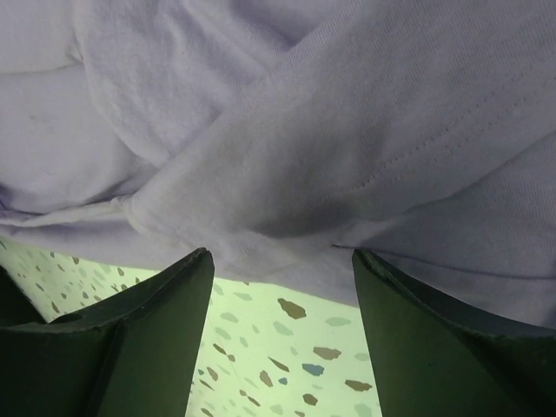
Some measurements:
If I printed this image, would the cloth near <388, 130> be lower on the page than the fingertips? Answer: no
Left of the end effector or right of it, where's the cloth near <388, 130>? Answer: right
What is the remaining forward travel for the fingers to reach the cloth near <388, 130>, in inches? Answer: 0.6in
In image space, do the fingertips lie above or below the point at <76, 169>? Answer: below
